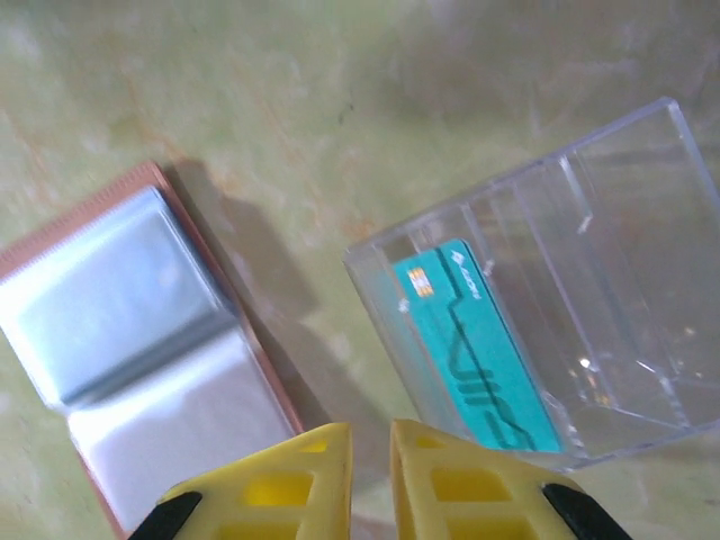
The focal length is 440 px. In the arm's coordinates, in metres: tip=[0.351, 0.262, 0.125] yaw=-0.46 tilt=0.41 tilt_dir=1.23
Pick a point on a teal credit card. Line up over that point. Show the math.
Teal credit card: at (456, 315)
Spot straight below the gripper: (382, 343)
Error right in the image: about 0.029 m
Error up in the image: about 0.018 m
Image right, in the arm's axes = (cos(yaw), sin(yaw)) = (cos(-0.46), sin(-0.46)) = (0.896, -0.444)
Image up, in the arm's axes = (-sin(yaw), cos(yaw)) = (0.444, 0.896)
Move = error right * image right + error up * image up = 0.029 * (0.896, -0.444) + 0.018 * (0.444, 0.896) = (0.034, 0.003) m
New position = tip + move = (0.351, 0.262) + (0.034, 0.003) = (0.385, 0.265) m
Distance to move = sqrt(0.034^2 + 0.003^2) = 0.034 m
Lined up before moving (within 0.02 m)? 0.034 >= 0.02, so no
